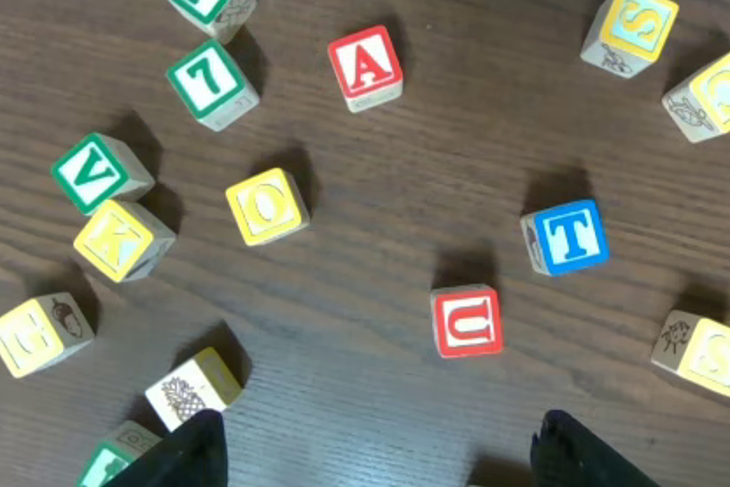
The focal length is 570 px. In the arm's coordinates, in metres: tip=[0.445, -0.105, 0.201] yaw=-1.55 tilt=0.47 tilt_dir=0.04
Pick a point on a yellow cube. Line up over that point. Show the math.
Yellow cube: at (268, 207)
Going straight down, the gripper lands at: (376, 312)
Error right in the picture ≈ -0.052 m
Error up in the picture ≈ 0.053 m
Picture right, in the arm's axes = (cos(yaw), sin(yaw)) = (cos(-1.55), sin(-1.55)) = (0.021, -1.000)
Picture up, in the arm's axes = (-sin(yaw), cos(yaw)) = (1.000, 0.021)
Move = error right × picture right + error up × picture up = -0.052 × (0.021, -1.000) + 0.053 × (1.000, 0.021) = (0.052, 0.053) m
New position = tip + move = (0.445, -0.105) + (0.052, 0.053) = (0.497, -0.052) m
Length of the move = √(0.052² + 0.053²) = 0.074 m
Lined up before the move (within 0.02 m)? 0.074 ≥ 0.02, so no
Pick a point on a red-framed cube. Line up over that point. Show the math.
Red-framed cube: at (361, 55)
Going straight down, the gripper lands at: (376, 312)
Error right in the picture ≈ -0.007 m
Error up in the picture ≈ 0.126 m
Picture right, in the arm's axes = (cos(yaw), sin(yaw)) = (cos(-1.55), sin(-1.55)) = (0.021, -1.000)
Picture up, in the arm's axes = (-sin(yaw), cos(yaw)) = (1.000, 0.021)
Move = error right × picture right + error up × picture up = -0.007 × (0.021, -1.000) + 0.126 × (1.000, 0.021) = (0.126, 0.010) m
New position = tip + move = (0.445, -0.105) + (0.126, 0.010) = (0.571, -0.095) m
Length of the move = √(0.126² + 0.010²) = 0.126 m
Lined up before the move (within 0.02 m)? 0.126 ≥ 0.02, so no
